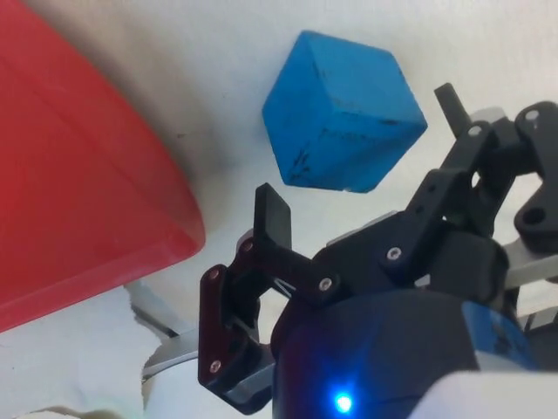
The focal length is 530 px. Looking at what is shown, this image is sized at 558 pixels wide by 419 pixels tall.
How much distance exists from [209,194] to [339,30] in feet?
0.407

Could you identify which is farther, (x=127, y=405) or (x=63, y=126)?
(x=127, y=405)

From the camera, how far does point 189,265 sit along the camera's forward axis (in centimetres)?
37.0

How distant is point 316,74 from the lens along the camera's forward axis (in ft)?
0.716

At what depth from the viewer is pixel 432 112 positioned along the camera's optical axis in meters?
0.300

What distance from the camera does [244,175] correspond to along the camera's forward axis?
307mm

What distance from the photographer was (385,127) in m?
0.222

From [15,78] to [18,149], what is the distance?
4.3cm

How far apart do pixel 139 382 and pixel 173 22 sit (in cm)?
33.8

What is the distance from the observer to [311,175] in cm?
23.9

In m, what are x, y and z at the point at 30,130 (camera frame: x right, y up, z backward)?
(-0.113, 0.040, -0.242)

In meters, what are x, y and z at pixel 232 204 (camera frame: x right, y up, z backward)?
(-0.030, 0.009, -0.328)

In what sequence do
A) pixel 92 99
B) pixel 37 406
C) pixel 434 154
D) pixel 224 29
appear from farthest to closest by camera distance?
pixel 37 406
pixel 434 154
pixel 224 29
pixel 92 99

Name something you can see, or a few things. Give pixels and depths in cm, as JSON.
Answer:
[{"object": "red tray", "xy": [78, 182], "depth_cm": 27.7}, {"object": "large blue block", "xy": [343, 110], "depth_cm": 20.9}]

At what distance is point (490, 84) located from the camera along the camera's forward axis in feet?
0.952

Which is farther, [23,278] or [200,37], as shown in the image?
[23,278]

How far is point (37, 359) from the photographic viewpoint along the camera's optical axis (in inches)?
17.42

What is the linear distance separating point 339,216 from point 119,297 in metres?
0.168
